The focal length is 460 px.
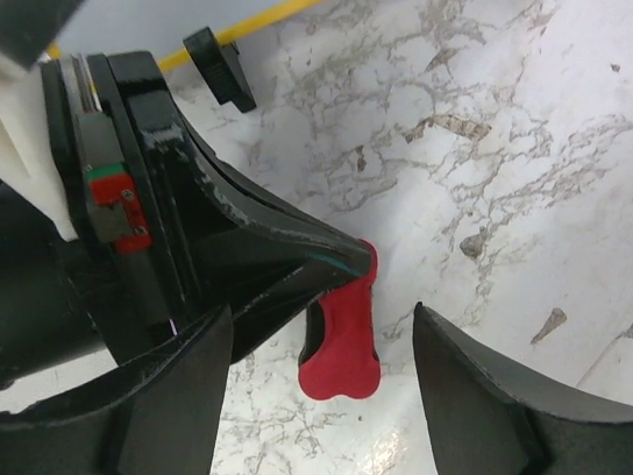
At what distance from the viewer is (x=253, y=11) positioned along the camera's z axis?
0.774 feet

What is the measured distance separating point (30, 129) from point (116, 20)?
0.645ft

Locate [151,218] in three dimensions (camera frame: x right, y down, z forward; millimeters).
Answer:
(-37, -4, 102)

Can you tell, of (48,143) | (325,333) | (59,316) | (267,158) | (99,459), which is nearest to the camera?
(99,459)

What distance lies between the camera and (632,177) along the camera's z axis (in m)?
0.201

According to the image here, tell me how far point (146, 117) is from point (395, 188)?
0.137 metres

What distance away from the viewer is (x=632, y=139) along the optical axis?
0.201m

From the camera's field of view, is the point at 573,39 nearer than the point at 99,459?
No

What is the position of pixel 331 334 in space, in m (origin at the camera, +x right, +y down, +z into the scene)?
(0.007, 0.043, 0.201)

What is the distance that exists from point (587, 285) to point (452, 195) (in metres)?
0.074

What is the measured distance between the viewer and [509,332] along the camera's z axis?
21.0cm

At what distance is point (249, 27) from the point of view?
20.7 cm

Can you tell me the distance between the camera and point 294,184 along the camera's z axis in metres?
0.231

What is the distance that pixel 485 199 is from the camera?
0.213 m

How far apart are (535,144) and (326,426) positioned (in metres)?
0.170

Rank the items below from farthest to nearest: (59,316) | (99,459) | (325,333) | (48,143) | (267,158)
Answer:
(267,158)
(325,333)
(59,316)
(48,143)
(99,459)

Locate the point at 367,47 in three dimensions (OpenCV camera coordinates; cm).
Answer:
(2.5, -9.3, 22.5)

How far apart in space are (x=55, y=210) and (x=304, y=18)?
177mm

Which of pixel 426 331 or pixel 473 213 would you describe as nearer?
pixel 426 331

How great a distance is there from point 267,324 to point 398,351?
7.6 cm

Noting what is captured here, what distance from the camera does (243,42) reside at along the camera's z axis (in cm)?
23.7

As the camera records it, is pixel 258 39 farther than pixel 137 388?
Yes

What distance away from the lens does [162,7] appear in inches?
9.67
